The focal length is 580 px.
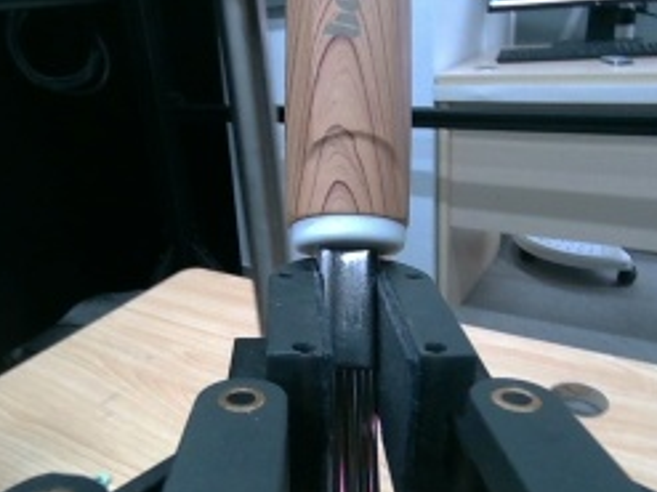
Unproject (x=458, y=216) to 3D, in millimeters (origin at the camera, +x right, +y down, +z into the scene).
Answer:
(362, -80, 1644)

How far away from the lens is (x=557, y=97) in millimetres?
1335

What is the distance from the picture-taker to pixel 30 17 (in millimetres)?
1444

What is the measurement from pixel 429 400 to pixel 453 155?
156.3cm

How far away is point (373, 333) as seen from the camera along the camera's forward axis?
0.099 metres

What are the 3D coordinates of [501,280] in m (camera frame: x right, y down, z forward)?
(0.584, 0.119, 1.992)

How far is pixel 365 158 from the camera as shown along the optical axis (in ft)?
0.366

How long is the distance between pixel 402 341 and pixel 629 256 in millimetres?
2239

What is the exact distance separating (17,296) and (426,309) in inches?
67.40

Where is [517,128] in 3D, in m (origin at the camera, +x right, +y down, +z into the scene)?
(0.362, -0.224, 1.144)

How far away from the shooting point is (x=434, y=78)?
4.922 ft

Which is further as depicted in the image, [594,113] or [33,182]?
[33,182]

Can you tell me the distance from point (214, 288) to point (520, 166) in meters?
0.995

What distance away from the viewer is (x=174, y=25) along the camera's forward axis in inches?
61.42

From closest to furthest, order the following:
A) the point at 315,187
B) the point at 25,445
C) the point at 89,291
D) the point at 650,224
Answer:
the point at 315,187
the point at 25,445
the point at 650,224
the point at 89,291

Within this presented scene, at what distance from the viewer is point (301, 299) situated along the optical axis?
9.3 centimetres

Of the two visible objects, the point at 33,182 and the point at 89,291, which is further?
the point at 89,291

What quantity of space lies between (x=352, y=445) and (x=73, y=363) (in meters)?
0.625

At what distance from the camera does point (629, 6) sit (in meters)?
1.734

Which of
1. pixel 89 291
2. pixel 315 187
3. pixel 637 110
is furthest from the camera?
pixel 89 291

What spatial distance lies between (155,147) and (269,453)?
1.648m

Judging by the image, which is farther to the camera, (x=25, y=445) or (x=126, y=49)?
(x=126, y=49)

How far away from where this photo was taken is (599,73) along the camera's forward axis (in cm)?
134.9
